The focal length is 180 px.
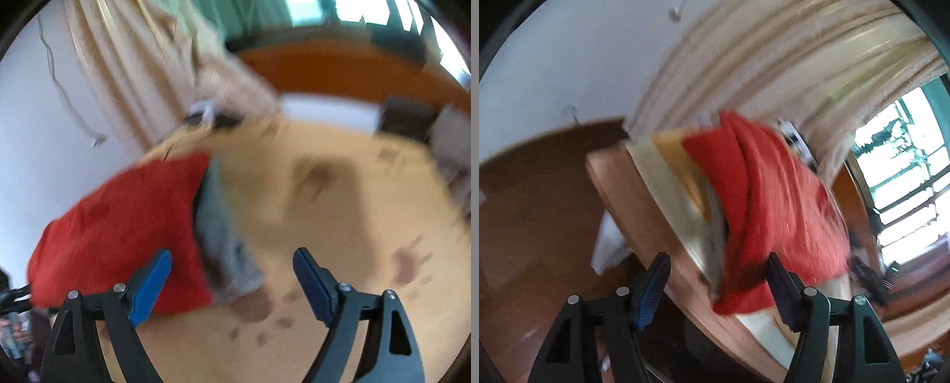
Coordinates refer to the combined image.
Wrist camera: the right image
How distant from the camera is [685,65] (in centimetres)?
60.8

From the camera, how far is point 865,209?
58.3cm

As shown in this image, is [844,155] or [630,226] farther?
[844,155]

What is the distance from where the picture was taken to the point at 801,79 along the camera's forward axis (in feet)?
1.556

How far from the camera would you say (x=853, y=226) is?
0.637 m

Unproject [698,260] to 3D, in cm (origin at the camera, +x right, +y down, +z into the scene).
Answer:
(-1.5, 4.6, 14.9)

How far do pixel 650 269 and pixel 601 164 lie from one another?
4.07 inches

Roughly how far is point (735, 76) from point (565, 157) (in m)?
0.904

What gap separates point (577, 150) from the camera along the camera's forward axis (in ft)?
2.423

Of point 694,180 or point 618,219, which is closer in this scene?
point 618,219

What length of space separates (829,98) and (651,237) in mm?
729

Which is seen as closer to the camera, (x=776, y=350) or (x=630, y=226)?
(x=630, y=226)

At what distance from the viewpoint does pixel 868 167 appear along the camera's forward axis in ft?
3.074

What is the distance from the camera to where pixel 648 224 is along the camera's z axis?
0.452ft

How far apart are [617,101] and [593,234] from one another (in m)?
0.671

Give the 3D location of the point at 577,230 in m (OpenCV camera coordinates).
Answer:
(-0.611, 0.104, 0.621)

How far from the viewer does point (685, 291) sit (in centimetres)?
13.3
